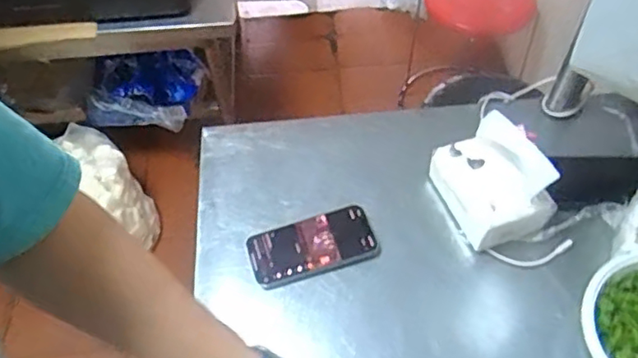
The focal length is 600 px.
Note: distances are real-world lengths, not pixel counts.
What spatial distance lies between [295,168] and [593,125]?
416mm

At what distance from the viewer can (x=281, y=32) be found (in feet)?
7.177

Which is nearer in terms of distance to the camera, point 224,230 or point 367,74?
point 224,230

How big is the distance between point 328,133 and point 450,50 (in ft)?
4.469

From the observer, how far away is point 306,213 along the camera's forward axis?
2.377ft

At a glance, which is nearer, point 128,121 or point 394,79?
point 128,121

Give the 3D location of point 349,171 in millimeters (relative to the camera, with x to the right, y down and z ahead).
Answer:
(37, -10, 749)

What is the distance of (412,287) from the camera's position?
66.7cm

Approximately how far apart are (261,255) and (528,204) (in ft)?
0.982

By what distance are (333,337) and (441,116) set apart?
336 mm

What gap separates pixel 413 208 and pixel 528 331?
18.8 cm

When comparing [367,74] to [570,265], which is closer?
[570,265]

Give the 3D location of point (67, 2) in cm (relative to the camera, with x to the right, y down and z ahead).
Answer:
(-54.6, -38.5, 130.8)

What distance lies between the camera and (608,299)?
0.614 m

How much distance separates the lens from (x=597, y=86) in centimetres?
82.0

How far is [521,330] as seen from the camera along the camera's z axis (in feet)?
2.069

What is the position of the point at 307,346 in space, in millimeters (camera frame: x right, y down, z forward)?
(-12, 178, 640)

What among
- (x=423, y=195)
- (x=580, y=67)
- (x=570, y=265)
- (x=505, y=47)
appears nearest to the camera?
(x=580, y=67)

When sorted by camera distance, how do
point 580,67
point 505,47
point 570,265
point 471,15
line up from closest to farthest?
point 580,67, point 570,265, point 471,15, point 505,47

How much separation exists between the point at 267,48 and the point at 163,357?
184.2cm

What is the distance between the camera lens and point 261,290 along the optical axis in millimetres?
672

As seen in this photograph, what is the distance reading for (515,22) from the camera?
1533 millimetres

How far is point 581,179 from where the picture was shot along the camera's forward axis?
78.1 cm
